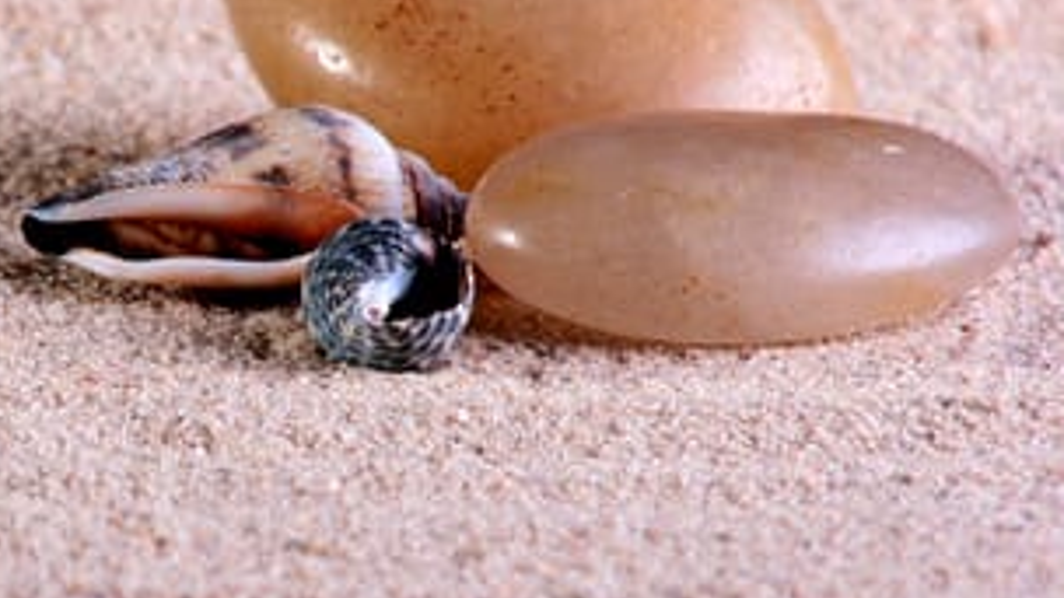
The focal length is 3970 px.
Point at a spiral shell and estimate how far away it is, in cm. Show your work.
Pixel: (390, 295)
Edge pixels: (302, 292), (474, 299)
Span in the image = √((474 - 302)² + (299 - 292)²) = 172 px
Actual span ≈ 1.1 cm
Depth = focal length · actual span / span in the image = 3970 · 1.1 / 172 = 25.4 cm
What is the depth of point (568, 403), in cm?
24.9
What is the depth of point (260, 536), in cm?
23.0
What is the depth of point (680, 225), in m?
0.255
